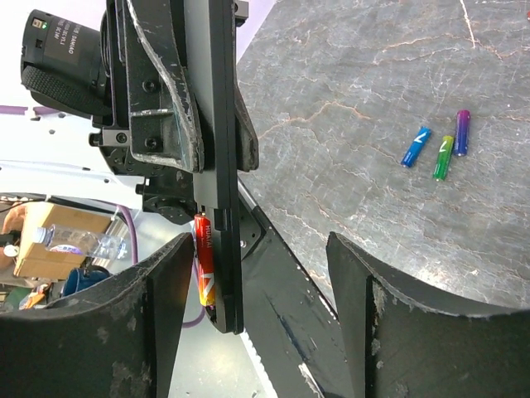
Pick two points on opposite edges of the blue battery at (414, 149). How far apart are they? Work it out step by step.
Actual span ~ 4.3 cm
Endpoints: (405, 166), (427, 127)
Span in pixels = sqrt((427 - 405)**2 + (166 - 127)**2) = 45 px
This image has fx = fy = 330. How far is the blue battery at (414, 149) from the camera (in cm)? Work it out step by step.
Depth = focal length * actual span / span in pixels = 330 * 4.3 / 45 = 31.5 cm
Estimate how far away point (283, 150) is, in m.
0.471
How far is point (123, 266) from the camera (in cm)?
73.7
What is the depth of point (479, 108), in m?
0.298
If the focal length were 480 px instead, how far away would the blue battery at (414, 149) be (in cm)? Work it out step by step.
Depth = focal length * actual span / span in pixels = 480 * 4.3 / 45 = 45.9 cm
